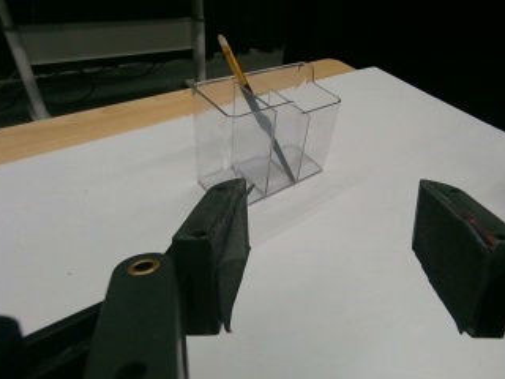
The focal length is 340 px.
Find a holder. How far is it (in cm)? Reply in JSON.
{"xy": [264, 130], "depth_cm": 27.6}
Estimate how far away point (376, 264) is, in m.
0.30
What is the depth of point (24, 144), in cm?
37.1
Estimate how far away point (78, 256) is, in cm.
25.6
